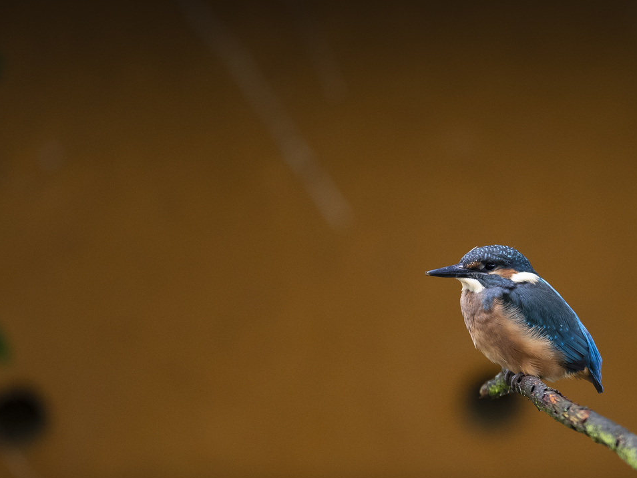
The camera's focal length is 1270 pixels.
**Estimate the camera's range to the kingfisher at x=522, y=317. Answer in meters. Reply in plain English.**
In this image, the depth of the kingfisher at x=522, y=317 is roughly 0.696m.

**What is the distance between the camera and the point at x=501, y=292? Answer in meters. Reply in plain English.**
The point at x=501, y=292 has a depth from the camera of 0.693m.

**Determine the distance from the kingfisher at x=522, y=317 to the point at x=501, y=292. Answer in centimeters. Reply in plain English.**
The actual distance between the kingfisher at x=522, y=317 and the point at x=501, y=292 is close to 1.8cm.

